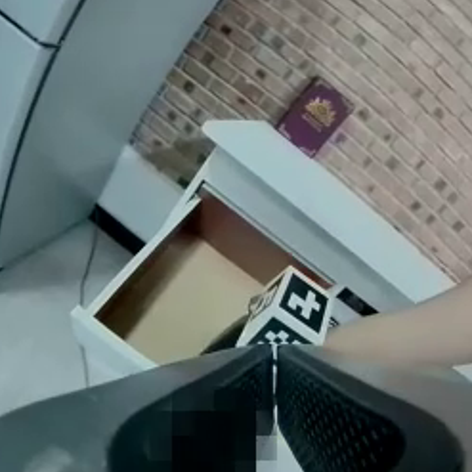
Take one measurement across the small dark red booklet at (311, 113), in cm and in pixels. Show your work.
Real size ≈ 15.3 cm
Edges: (297, 101), (333, 132)
Size in pixels = √((333 - 297)² + (132 - 101)²) = 48 px
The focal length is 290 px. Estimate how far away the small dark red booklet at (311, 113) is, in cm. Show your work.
Depth = focal length · real size / size in pixels = 290 · 15.3 / 48 = 92.4 cm
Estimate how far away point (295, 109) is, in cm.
89.5
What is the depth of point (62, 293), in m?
0.78
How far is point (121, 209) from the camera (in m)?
1.07
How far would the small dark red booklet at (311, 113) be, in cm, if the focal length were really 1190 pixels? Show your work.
Depth = focal length · real size / size in pixels = 1190 · 15.3 / 48 = 379.3 cm
